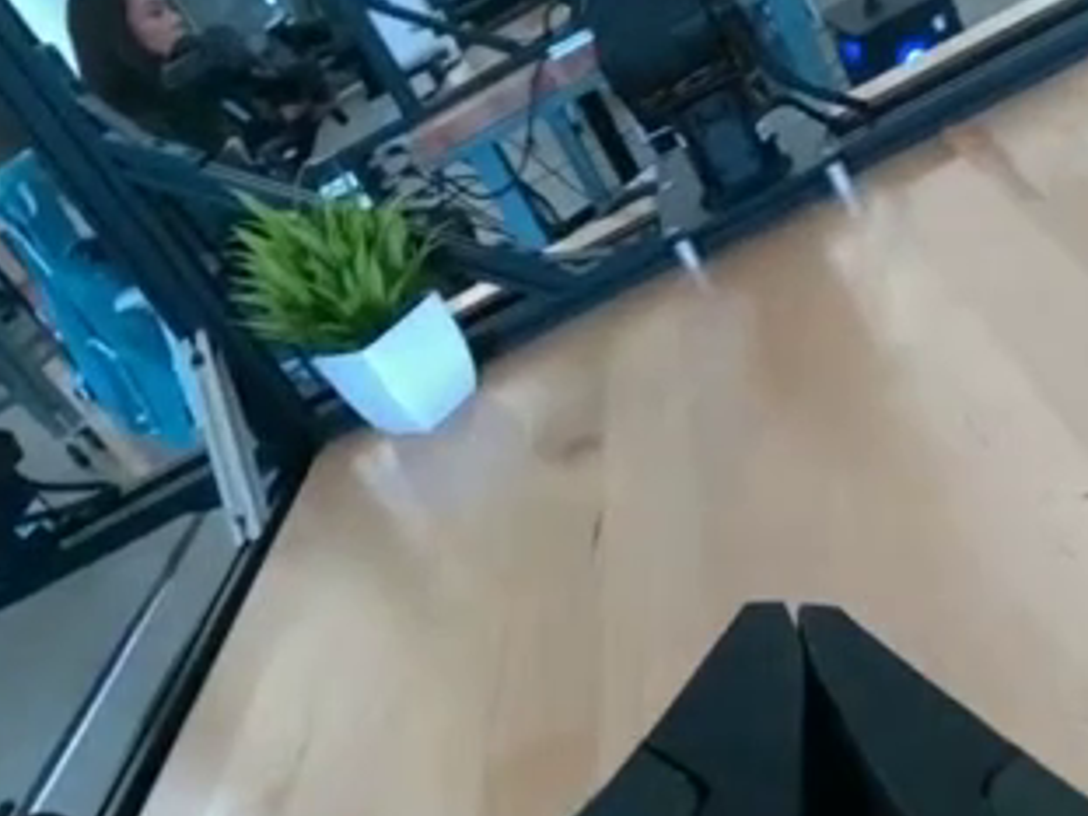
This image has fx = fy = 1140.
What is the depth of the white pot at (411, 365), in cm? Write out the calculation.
Physical span ≈ 8.3 cm
Edges: (352, 407), (468, 342)
Span in the image = √((468 − 352)² + (407 − 342)²) = 133 px
Distance from the camera = focal length × physical span ÷ span in the image = 1140 × 8.3 ÷ 133 = 71.1 cm
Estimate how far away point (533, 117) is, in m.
1.93
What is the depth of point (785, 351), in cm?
56.5
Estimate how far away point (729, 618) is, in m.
0.41
